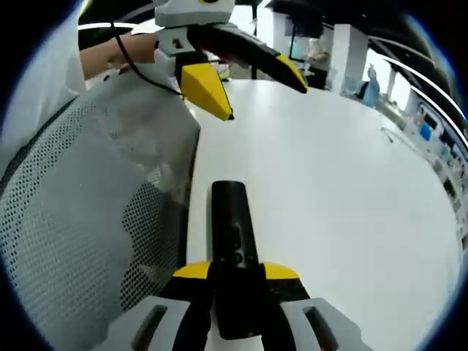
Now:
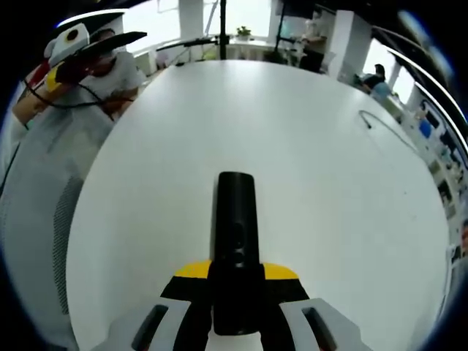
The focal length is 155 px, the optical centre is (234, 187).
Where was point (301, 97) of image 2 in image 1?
[346, 119]
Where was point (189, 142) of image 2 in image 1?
[308, 149]
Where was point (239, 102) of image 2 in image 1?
[315, 121]
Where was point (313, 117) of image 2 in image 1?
[361, 136]
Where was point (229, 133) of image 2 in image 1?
[329, 146]
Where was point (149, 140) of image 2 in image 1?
[269, 143]
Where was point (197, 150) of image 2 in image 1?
[318, 156]
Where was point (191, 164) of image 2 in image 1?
[323, 166]
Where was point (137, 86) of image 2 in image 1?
hidden
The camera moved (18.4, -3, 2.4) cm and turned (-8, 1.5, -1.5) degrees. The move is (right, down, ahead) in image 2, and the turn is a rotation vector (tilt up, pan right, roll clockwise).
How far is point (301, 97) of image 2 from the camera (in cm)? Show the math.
Same point in image 1: (346, 119)
Lens distortion: too large to triangulate
Depth ≈ 31.1 cm
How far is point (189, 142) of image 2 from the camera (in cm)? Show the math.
Same point in image 1: (308, 149)
Lens distortion: too large to triangulate
Depth ≈ 20.3 cm
